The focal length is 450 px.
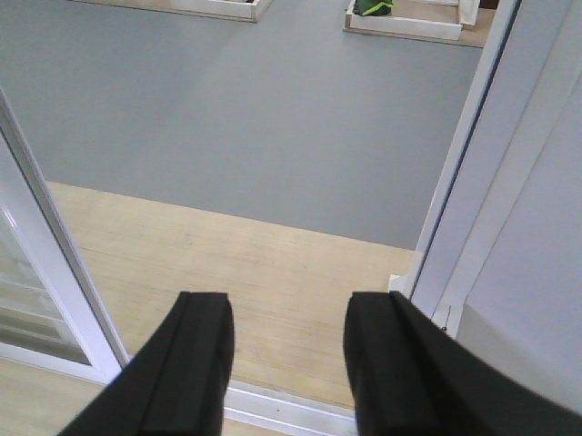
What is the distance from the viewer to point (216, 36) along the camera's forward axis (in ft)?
7.952

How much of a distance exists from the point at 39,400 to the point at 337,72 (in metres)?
1.779

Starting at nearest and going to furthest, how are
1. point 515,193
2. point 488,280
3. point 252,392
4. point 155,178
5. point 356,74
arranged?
point 515,193, point 488,280, point 252,392, point 155,178, point 356,74

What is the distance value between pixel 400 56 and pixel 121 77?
4.521 feet

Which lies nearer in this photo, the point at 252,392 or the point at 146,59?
the point at 252,392

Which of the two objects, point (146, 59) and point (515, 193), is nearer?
point (515, 193)

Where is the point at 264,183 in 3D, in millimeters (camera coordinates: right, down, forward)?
(-91, -76, 1565)

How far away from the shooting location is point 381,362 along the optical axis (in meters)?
0.095

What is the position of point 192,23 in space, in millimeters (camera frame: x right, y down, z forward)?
(-549, -1023, 2537)

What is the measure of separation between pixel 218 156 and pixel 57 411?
953 millimetres

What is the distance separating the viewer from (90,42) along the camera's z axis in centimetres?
230.6

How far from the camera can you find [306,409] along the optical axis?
993 millimetres

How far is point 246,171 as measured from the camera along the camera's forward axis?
63.23 inches

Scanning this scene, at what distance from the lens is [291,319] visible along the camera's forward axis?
1.167 meters

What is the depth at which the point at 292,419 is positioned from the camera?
3.198 feet

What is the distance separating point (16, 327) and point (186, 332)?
1.138 meters

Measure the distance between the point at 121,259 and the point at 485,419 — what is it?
4.369ft

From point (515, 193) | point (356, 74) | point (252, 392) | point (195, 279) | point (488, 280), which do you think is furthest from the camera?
point (356, 74)

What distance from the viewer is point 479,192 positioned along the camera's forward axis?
41.5cm

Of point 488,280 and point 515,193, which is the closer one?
point 515,193

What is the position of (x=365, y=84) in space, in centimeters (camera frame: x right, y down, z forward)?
(35.1, -56.8, 211.1)

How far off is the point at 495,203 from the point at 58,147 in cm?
162.8

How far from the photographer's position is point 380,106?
77.58 inches
